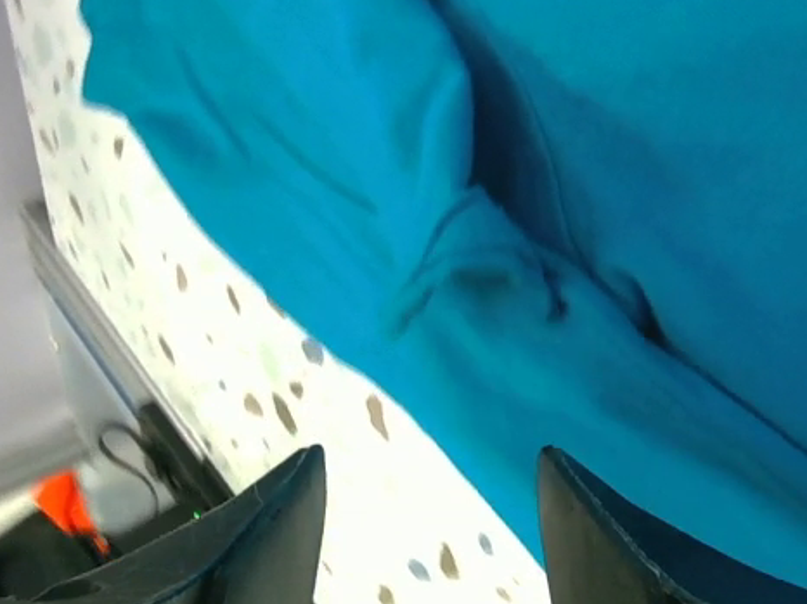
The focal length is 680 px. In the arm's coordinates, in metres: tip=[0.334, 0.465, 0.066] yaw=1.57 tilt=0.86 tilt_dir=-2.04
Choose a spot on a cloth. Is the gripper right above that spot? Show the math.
Cloth: pixel (624, 210)
Spot straight below the gripper: (530, 399)
Error right in the image ≈ 0.015 m
Error up in the image ≈ 0.050 m
Image right, in the arm's axes = (cos(yaw), sin(yaw)) = (cos(1.57), sin(1.57)) = (0.001, 1.000)
Image up, in the arm's axes = (-sin(yaw), cos(yaw)) = (-1.000, 0.001)
Move = error right × image right + error up × image up = 0.015 × (0.001, 1.000) + 0.050 × (-1.000, 0.001) = (-0.050, 0.015) m
New position = tip + move = (0.334, 0.465) + (-0.050, 0.015) = (0.284, 0.480) m
Distance to move = √((-0.050)² + 0.015²) = 0.052 m
Lined up (within 0.02 m)? 0.052 ≥ 0.02, so no
